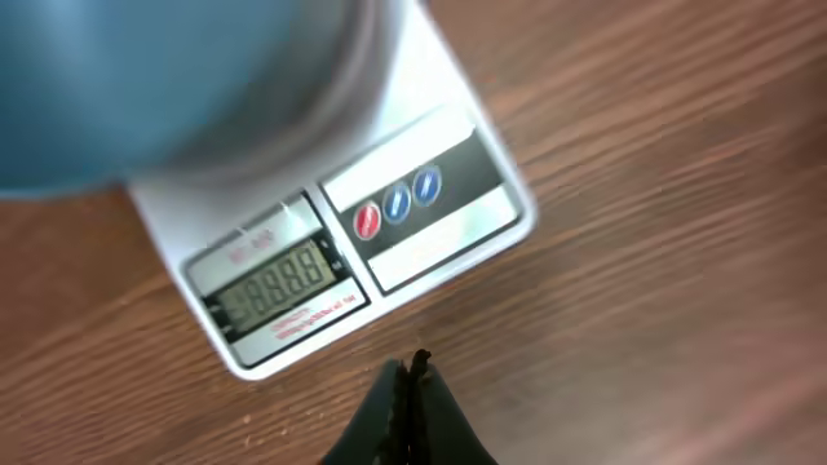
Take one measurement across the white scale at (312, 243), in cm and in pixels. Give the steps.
Physical size ≈ 15.3 cm
Edge pixels: (171, 277), (477, 103)
Size in the image = √((477 − 171)² + (277 − 103)²) = 352 px
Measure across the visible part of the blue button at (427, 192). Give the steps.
Physical size ≈ 1.6 cm
Edge pixels: (427, 167), (427, 206)
Size in the image = 206 − 167 = 39 px
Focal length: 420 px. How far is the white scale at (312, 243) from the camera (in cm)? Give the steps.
Depth = focal length × physical size ÷ size in the image = 420 × 15.3 ÷ 352 = 18.3 cm
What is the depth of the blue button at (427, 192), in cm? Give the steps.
Depth = focal length × physical size ÷ size in the image = 420 × 1.6 ÷ 39 = 17.2 cm
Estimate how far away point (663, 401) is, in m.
0.177
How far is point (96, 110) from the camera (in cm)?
16.7
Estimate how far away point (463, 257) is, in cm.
17.5
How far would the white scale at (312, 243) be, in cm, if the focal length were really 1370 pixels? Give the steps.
Depth = focal length × physical size ÷ size in the image = 1370 × 15.3 ÷ 352 = 59.5 cm
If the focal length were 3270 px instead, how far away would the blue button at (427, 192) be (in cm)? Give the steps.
Depth = focal length × physical size ÷ size in the image = 3270 × 1.6 ÷ 39 = 134.2 cm
